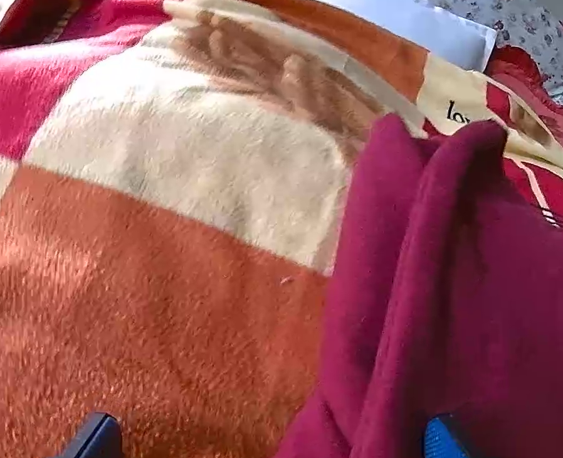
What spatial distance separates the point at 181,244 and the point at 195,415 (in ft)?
0.212

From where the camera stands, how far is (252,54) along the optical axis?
25.2 centimetres

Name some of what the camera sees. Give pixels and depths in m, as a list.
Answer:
- dark maroon garment (513, 361): 0.114 m
- patterned fleece blanket (125, 287): 0.131 m
- white pillow (402, 10): 0.614 m

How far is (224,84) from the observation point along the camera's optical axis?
209mm

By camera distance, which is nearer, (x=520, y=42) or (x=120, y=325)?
(x=120, y=325)

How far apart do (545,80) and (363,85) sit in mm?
799

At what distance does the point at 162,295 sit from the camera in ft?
0.440

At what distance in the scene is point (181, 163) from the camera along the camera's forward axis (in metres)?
0.158

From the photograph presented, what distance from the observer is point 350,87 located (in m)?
0.274

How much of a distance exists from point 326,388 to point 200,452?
4.8 centimetres

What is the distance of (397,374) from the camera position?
101mm

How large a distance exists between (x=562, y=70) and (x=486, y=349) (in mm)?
1026

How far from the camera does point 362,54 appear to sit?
1.229 feet

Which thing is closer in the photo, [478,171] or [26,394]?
[26,394]

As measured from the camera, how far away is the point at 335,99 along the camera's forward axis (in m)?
0.247

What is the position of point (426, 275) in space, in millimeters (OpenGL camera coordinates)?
(48, -14, -119)

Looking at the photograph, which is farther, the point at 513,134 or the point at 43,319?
the point at 513,134

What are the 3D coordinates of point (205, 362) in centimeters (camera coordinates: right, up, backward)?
(-2.7, -4.7, -12.8)
